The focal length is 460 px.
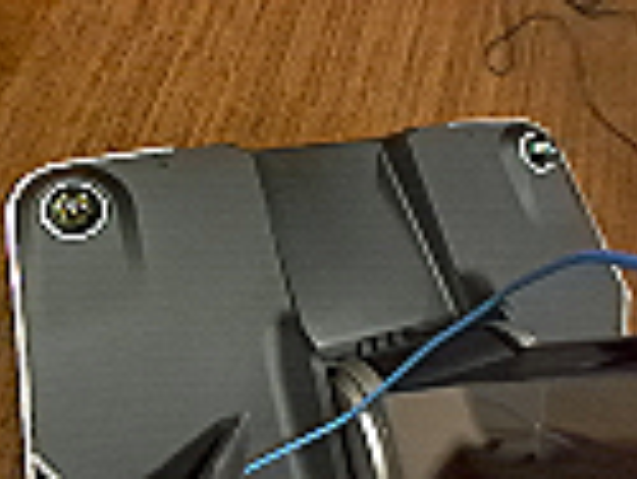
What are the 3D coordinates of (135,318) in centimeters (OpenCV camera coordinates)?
(-15.6, 6.7, 39.4)

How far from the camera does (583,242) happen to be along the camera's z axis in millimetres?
580

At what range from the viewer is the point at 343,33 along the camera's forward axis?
89.5 cm

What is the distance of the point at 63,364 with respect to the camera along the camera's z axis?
1.217 feet

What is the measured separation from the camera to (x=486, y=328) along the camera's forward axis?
16.21 inches

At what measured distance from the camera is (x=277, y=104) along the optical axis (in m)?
0.791

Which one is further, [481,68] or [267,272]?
[481,68]

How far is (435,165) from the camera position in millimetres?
544

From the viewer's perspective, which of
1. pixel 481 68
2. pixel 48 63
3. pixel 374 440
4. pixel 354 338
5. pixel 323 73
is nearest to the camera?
pixel 374 440

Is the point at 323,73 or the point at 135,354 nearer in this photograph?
the point at 135,354

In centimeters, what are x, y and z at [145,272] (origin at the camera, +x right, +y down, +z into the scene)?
(-15.2, 2.9, 40.6)

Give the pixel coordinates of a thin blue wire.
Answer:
(471, 318)

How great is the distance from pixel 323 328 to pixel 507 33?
86.2 cm

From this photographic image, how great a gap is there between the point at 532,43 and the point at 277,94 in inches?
23.63

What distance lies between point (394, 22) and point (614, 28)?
1.901 ft

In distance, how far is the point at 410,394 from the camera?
0.312 meters

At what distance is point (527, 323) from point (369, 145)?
27.6 cm

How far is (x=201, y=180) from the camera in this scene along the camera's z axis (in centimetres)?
44.6
